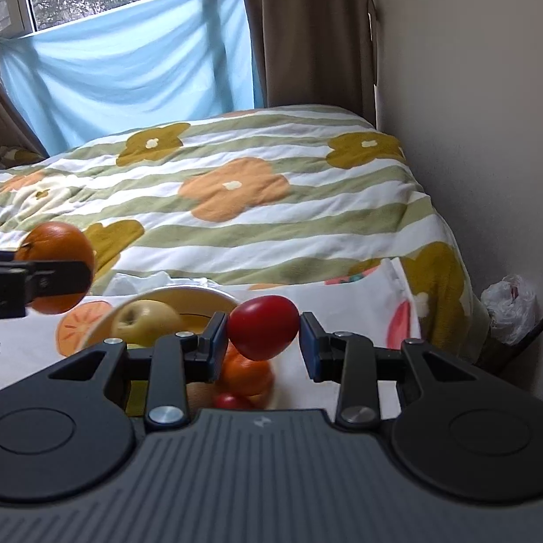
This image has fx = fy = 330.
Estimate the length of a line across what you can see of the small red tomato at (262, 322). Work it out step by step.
Physical size ~ 2.6 cm
Edges: (247, 301), (282, 350)
Size in the image = sqrt((282 - 247)**2 + (350 - 301)**2) = 60 px
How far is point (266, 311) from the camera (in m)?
0.13
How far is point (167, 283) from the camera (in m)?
0.58
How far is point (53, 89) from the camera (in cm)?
127.8
